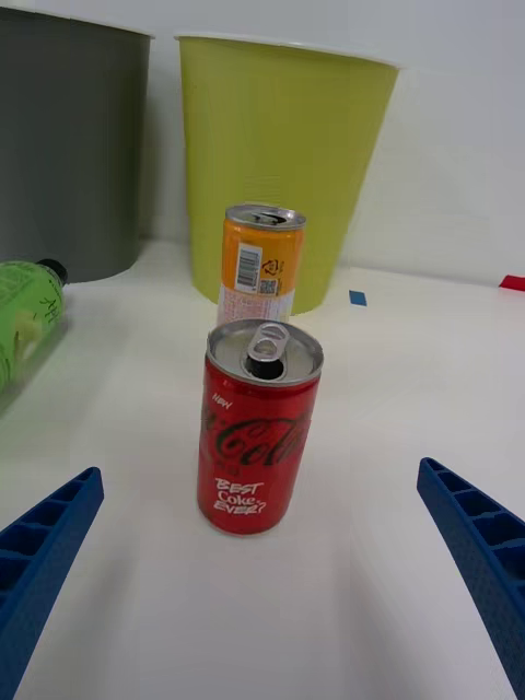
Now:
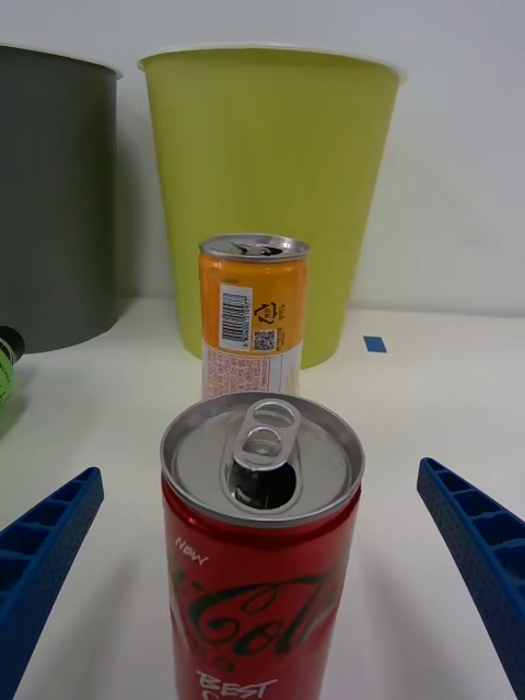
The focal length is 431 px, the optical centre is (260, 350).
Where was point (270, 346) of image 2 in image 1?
[272, 291]
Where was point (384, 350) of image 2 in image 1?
[365, 304]
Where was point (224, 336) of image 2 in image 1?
[239, 281]
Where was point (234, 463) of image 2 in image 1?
[248, 357]
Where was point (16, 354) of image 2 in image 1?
[62, 282]
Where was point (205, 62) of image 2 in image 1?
[234, 51]
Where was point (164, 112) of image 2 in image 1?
[195, 85]
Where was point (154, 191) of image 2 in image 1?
[175, 144]
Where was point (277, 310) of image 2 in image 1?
[278, 265]
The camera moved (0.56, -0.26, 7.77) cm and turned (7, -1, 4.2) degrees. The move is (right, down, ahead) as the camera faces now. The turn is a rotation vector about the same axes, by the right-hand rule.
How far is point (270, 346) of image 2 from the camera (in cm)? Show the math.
Match in image 1: (272, 291)
Lens distortion: small
Corrected for the turn = (272, 291) rotated by (-7, 1, -4.2) degrees = (277, 343)
Shift in x = 277 - 270 = 7 px, too small to triangulate
Depth by eye: about 19.5 cm
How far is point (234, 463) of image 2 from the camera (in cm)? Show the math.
Match in image 1: (248, 357)
Lens distortion: small
Corrected for the turn = (248, 357) rotated by (-7, 1, -4.2) degrees = (258, 411)
Shift in y = 411 - 463 = -52 px
Pixels from centre = 411 - 350 = 61 px
Depth = (focal length * move down - pixels from centre * move ahead) / shift = (431 * (-0.26) - 61 * 7.77) / (-52) = (-112.06 - 473.97) / (-52) = -586.03 / (-52) = 11.3 cm
